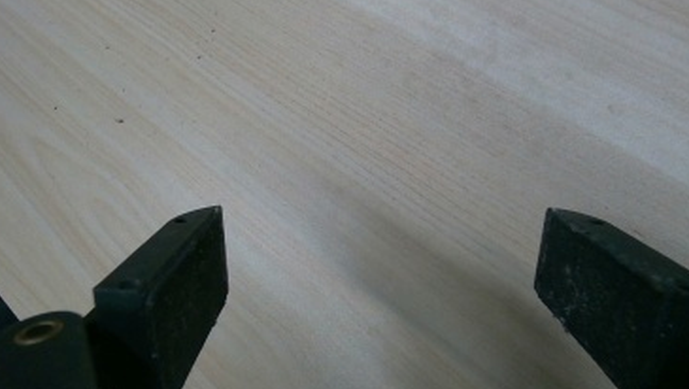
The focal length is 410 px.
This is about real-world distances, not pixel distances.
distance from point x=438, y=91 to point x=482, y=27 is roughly 25mm
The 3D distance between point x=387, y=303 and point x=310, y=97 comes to 78mm.
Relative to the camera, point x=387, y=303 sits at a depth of 133mm.
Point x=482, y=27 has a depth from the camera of 135mm.
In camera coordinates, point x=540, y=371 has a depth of 118mm.
